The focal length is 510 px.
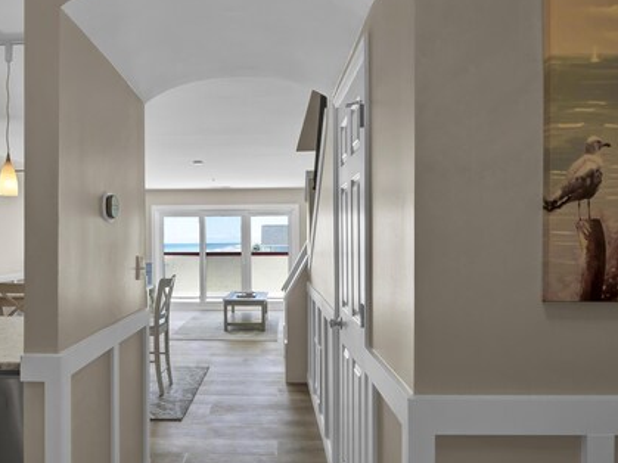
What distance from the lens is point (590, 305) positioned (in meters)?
1.37

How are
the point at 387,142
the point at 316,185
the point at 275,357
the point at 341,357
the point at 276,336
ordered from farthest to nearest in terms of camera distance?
the point at 276,336 → the point at 275,357 → the point at 316,185 → the point at 341,357 → the point at 387,142

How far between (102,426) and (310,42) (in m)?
1.90

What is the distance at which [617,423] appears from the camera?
4.50ft

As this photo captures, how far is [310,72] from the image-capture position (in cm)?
266

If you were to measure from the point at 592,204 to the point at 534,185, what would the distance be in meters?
0.14

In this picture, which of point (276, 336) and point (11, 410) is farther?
point (276, 336)

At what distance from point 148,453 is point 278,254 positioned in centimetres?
784

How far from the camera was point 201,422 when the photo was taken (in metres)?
3.64

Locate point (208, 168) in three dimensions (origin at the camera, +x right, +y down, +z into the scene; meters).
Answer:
(-1.50, -0.93, 7.50)

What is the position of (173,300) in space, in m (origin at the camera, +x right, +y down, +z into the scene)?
(-2.80, 1.41, 10.24)

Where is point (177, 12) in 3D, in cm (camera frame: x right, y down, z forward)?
(-52, -86, 200)

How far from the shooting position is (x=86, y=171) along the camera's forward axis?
193 cm

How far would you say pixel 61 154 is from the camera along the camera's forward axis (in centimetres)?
169

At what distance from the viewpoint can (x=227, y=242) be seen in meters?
10.5

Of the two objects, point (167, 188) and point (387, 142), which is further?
point (167, 188)

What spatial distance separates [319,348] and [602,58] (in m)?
2.82

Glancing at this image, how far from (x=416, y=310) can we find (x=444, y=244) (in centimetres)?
18

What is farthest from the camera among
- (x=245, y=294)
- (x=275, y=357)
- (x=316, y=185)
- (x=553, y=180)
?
(x=245, y=294)

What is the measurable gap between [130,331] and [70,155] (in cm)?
104

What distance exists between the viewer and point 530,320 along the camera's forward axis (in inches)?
53.6

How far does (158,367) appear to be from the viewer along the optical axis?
4.25 meters

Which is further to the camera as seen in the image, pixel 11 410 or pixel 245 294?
pixel 245 294
